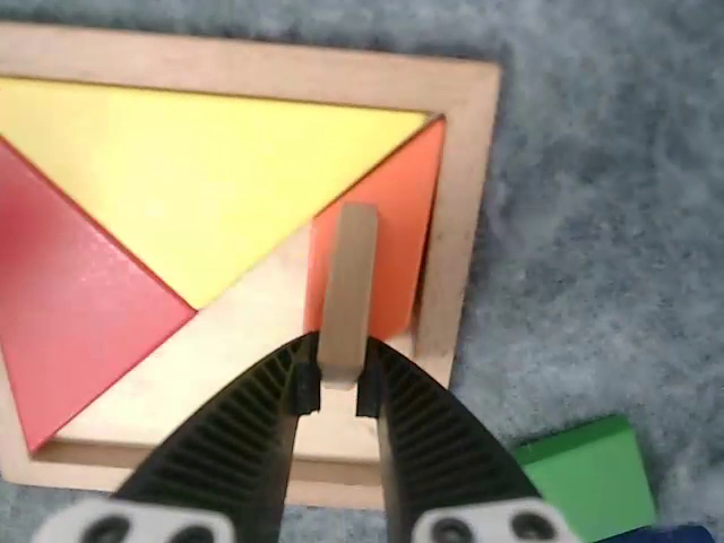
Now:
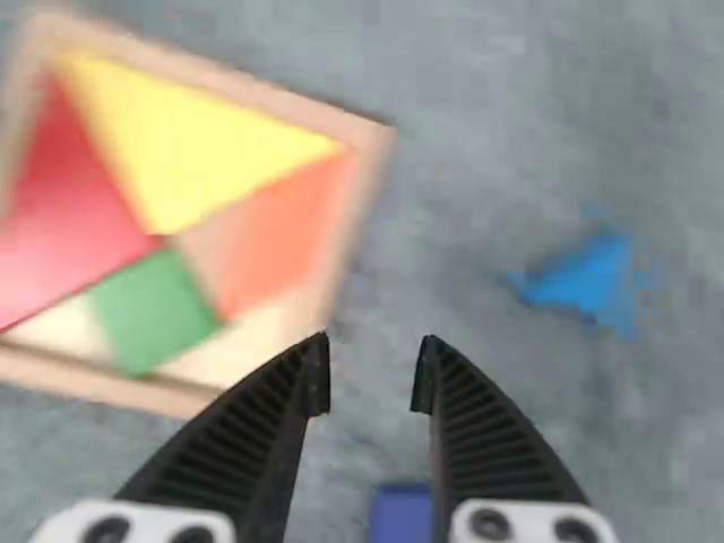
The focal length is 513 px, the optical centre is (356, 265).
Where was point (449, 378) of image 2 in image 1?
on the gripper
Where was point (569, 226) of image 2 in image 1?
out of view
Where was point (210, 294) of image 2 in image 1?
hidden
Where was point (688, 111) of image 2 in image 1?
out of view
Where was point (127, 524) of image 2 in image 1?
on the gripper
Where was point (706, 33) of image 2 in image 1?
out of view
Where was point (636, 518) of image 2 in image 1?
out of view
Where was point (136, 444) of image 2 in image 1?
hidden
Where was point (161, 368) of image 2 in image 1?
hidden
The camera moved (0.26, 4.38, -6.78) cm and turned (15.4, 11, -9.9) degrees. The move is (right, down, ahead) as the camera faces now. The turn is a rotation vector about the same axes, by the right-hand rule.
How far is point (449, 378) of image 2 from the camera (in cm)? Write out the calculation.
In image 1: it moves with the camera, so can't triangulate
Depth by eye ≈ 11.0 cm
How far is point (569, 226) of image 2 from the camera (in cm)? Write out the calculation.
In image 1: out of view, so can't triangulate
Depth by eye ≈ 20.1 cm
